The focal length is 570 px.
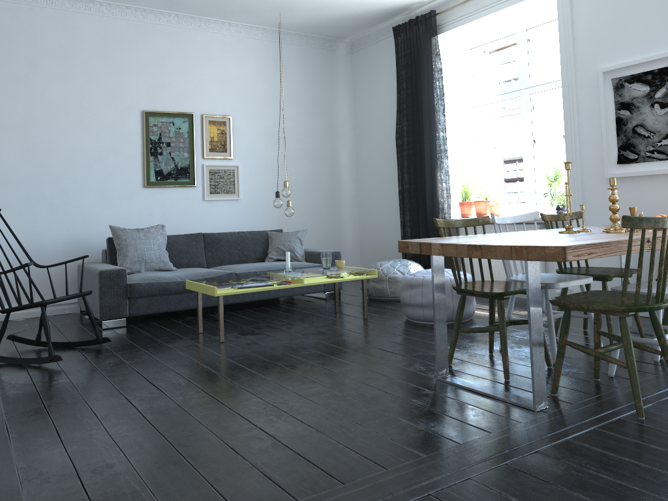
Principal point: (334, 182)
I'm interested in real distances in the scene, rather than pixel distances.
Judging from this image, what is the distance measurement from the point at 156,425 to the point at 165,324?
95.3 inches

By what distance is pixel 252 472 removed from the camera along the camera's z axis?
6.46 feet

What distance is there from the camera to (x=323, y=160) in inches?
286

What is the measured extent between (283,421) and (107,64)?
15.2 ft

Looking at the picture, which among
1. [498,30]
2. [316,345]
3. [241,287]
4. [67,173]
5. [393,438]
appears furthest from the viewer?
[498,30]

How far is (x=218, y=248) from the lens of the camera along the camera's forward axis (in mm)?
5994

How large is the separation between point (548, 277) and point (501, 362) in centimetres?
60

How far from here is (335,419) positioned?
2.45 m

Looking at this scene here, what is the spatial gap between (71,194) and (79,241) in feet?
1.56

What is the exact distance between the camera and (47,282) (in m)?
5.48

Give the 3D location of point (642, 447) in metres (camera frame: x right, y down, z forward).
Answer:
(1.11, 0.95, 2.06)

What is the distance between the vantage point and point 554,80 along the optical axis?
5589 millimetres

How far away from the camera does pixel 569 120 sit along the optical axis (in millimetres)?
4892

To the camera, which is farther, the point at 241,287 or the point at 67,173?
the point at 67,173

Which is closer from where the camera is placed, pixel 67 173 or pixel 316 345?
pixel 316 345

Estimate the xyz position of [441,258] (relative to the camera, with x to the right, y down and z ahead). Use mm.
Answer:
(563, 402, 3012)

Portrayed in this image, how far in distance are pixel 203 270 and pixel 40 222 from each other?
1.65 metres

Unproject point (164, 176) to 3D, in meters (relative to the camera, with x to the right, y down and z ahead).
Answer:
(-1.82, -0.06, 6.15)

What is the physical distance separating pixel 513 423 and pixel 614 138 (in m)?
3.02

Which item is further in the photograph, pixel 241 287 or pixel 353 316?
pixel 353 316

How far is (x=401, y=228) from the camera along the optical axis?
6.57 meters

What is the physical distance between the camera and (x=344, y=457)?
2062mm

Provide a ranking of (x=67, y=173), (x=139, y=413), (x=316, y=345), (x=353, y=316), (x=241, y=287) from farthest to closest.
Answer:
(x=67, y=173) → (x=353, y=316) → (x=241, y=287) → (x=316, y=345) → (x=139, y=413)
